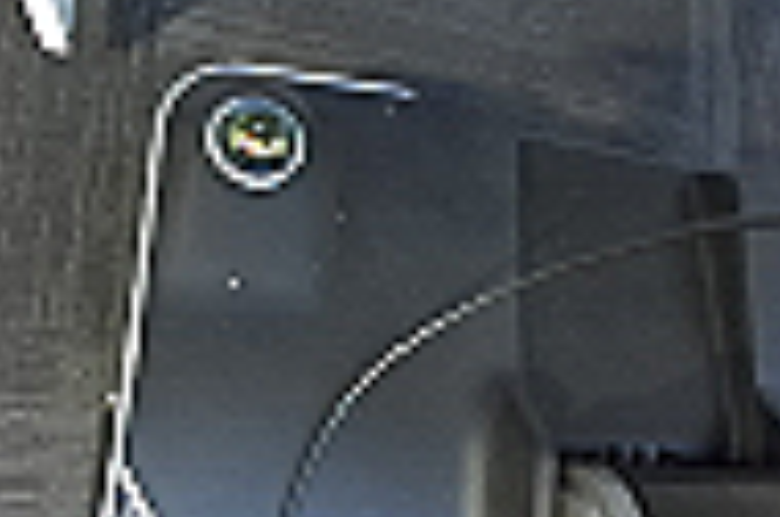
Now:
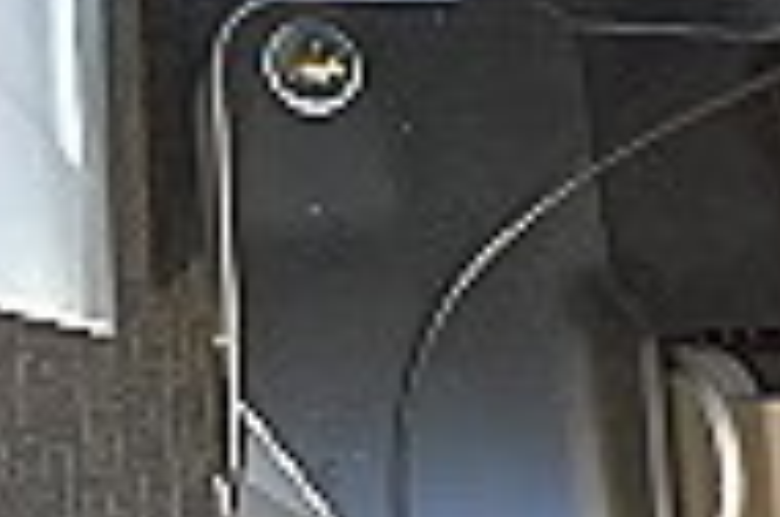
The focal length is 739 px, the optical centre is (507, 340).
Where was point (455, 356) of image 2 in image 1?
[354, 446]
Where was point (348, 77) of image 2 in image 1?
[290, 158]
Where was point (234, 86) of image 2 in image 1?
[175, 147]
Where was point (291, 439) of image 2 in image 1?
[168, 513]
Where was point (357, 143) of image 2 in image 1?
[288, 223]
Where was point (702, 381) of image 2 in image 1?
[590, 503]
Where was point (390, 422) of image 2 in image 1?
[275, 507]
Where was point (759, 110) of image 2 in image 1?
[682, 243]
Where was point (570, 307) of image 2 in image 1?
[476, 411]
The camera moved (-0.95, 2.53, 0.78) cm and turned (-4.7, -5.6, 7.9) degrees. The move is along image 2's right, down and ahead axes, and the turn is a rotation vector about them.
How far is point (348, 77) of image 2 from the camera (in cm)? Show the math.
Match in image 1: (290, 158)
Lens distortion: small
Corrected for the turn = (290, 158) rotated by (4.7, 5.6, -7.9) degrees = (336, 125)
Shift in y = 125 − 77 = 48 px
Pixels from centre = 125 − 340 = -215 px
Depth = (focal length × move down − pixels from centre × move ahead) / shift = (739 × 2.53 − (-215) × 0.78) / 48 = (1869.67 − (-167.7)) / 48 = 2037.37 / 48 = 42.4 cm
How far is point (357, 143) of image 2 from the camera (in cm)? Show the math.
Match in image 1: (288, 223)
Lens distortion: small
Corrected for the turn = (288, 223) rotated by (4.7, 5.6, -7.9) degrees = (344, 190)
Shift in y = 190 − 143 = 47 px
Pixels from centre = 190 − 340 = -150 px
Depth = (focal length × move down − pixels from centre × move ahead) / shift = (739 × 2.53 − (-150) × 0.78) / 47 = (1869.67 − (-117)) / 47 = 1986.67 / 47 = 42.3 cm
